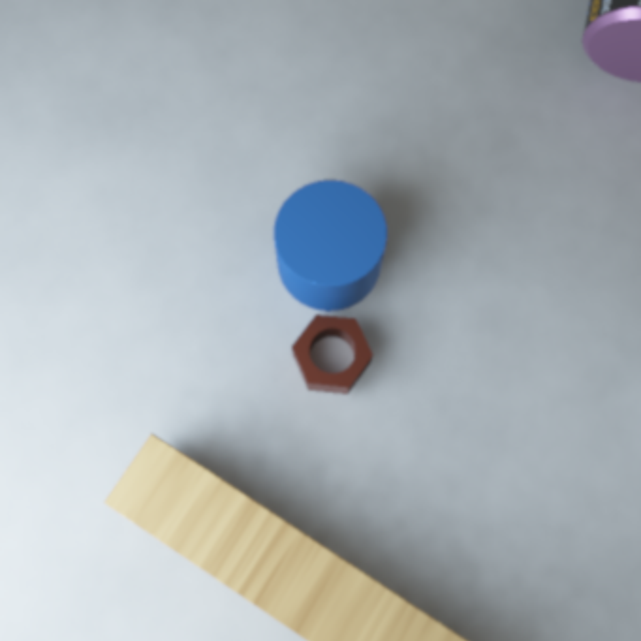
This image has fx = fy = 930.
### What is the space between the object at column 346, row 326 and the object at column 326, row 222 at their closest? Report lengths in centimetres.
0.7

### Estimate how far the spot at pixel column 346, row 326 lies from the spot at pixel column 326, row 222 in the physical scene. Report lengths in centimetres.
5.8

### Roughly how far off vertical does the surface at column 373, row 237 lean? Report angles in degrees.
90

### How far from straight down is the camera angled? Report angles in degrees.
15

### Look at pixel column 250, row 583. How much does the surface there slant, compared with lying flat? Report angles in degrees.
0

